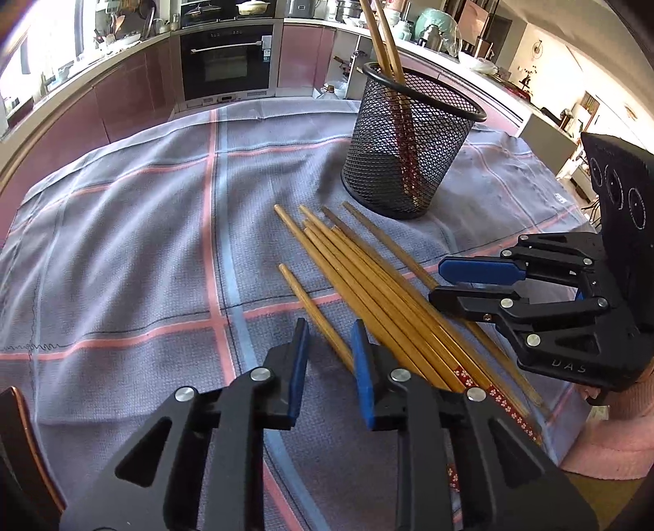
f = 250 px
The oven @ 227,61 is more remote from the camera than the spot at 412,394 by 1356 millimetres.
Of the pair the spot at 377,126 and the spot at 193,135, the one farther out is the spot at 193,135.
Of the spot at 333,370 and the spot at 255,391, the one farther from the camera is the spot at 333,370.
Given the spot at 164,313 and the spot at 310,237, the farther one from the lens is the spot at 310,237.
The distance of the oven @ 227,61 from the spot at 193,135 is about 2078 millimetres.
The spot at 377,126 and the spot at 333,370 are 145 millimetres apart.
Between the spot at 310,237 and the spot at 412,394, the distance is 114 millimetres.
